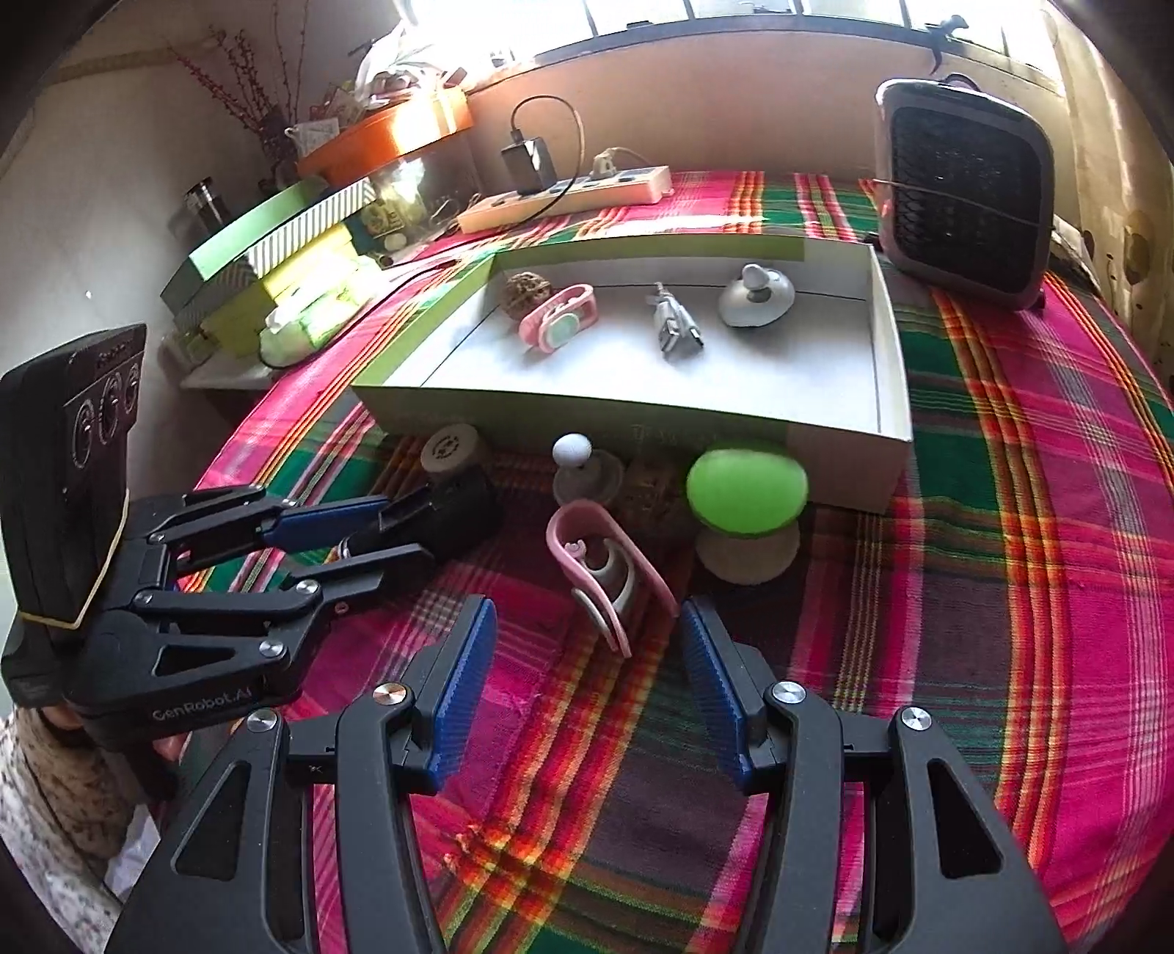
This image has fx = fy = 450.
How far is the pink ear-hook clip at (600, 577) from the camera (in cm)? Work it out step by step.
True size ≈ 2.3 cm
Endpoints: (574, 597), (639, 550)
Apparent size = √((639 - 574)² + (597 - 550)²) = 80 px
Distance = focal length · true size / apparent size = 450 · 2.3 / 80 = 12.9 cm
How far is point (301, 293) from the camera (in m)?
0.360
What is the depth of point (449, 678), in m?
0.082
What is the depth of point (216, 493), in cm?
15.4
